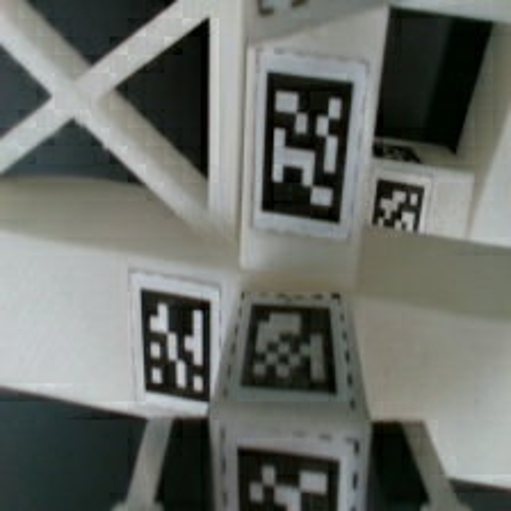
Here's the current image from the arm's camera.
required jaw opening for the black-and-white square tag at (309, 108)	2.4 cm
